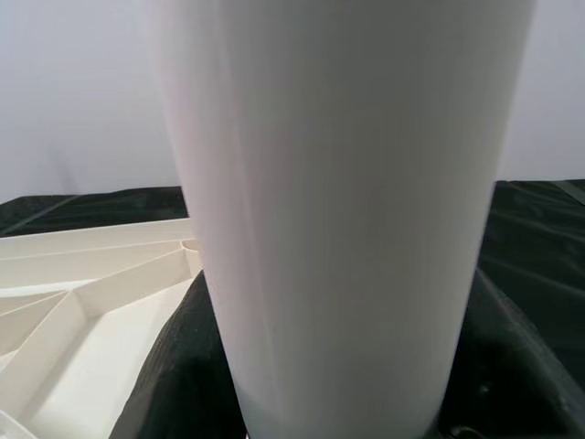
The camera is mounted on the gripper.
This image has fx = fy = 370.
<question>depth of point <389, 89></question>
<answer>0.040m from the camera.</answer>
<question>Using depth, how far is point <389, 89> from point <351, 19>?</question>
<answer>~0.008m</answer>
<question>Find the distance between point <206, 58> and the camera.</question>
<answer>I'd say 0.042m.</answer>
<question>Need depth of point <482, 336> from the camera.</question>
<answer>It's about 0.059m away.</answer>
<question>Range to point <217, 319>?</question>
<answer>Close to 0.061m.</answer>
